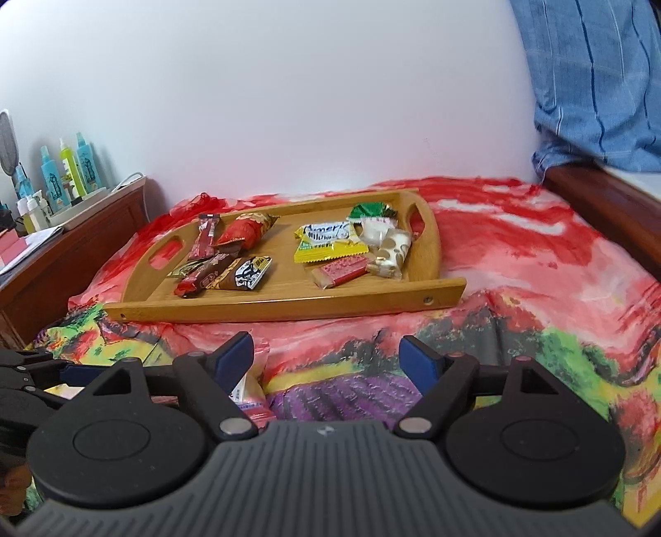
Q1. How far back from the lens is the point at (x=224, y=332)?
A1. 266 millimeters.

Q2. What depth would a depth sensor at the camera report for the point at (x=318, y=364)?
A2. 218 millimeters.

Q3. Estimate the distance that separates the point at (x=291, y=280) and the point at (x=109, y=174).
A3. 802 millimeters.

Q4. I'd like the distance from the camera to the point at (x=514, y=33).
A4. 411 millimeters.

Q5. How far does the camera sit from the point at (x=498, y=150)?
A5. 558 millimeters.

